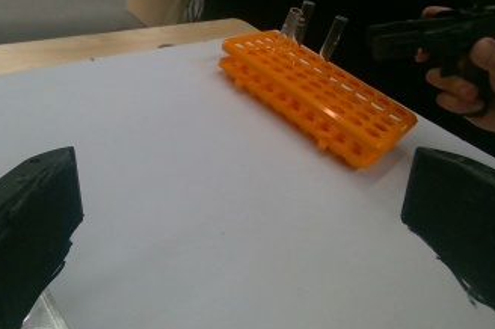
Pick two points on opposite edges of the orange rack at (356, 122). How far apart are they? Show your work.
Real span ≈ 24.1 cm
Edge pixels: (222, 43), (393, 146)
Span in pixels = √((393 - 222)² + (146 - 43)²) = 200 px
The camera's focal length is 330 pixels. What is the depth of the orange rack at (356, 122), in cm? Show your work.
Distance from the camera = focal length · real span / span in pixels = 330 · 24.1 / 200 = 39.8 cm
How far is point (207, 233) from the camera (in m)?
0.265
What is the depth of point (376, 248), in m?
0.296
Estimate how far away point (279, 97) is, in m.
0.418
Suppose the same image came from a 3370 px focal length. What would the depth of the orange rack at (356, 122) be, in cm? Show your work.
Distance from the camera = focal length · real span / span in pixels = 3370 · 24.1 / 200 = 406.1 cm
